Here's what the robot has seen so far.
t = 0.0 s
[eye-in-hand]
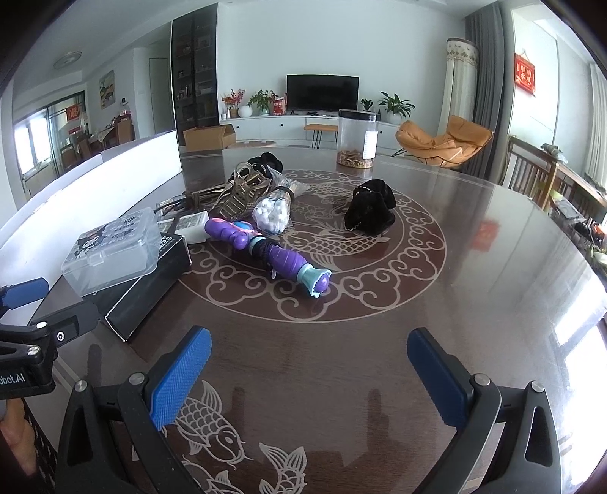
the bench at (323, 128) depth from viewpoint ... 2416 mm
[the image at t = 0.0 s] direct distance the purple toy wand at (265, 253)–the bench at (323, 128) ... 2690 mm
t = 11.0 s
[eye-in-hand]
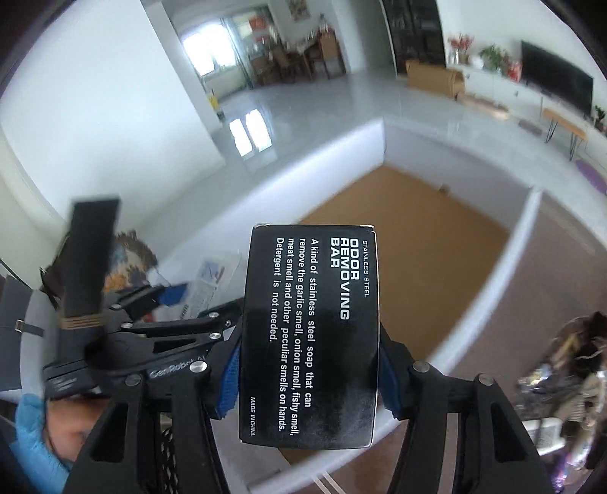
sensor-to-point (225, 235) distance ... 305 mm
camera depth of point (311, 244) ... 109 mm
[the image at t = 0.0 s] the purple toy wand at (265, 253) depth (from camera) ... 191 mm
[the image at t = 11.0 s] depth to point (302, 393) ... 86 mm
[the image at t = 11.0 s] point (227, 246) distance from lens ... 315 mm
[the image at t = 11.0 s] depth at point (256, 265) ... 106 mm
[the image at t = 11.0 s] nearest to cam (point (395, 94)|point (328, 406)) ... point (328, 406)
